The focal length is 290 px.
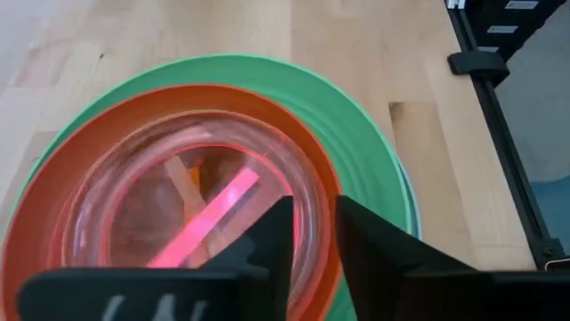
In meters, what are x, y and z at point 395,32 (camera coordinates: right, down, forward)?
(0.116, -0.140, 0.307)

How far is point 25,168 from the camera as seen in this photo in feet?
0.783

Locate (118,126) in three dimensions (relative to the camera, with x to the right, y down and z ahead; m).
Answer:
(-0.116, -0.026, 0.198)

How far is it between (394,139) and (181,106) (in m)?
0.177

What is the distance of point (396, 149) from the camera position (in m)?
0.247

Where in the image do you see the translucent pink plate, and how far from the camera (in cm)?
(169, 193), 19.2 cm

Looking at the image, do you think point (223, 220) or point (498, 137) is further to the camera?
point (498, 137)

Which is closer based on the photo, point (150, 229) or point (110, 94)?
point (150, 229)

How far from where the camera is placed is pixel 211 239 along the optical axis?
17.9 centimetres

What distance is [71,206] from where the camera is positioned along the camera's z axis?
0.182 meters

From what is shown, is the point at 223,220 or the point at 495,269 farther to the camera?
the point at 495,269

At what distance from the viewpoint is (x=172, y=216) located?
18.7 centimetres

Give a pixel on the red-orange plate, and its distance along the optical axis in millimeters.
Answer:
[134,106], 201 millimeters

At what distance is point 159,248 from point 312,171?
0.108m

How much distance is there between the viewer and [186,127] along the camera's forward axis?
0.662ft

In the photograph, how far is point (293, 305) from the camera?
147 mm

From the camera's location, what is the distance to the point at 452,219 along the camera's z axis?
0.727 ft

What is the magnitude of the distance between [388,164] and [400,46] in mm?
165

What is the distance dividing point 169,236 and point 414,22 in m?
0.322
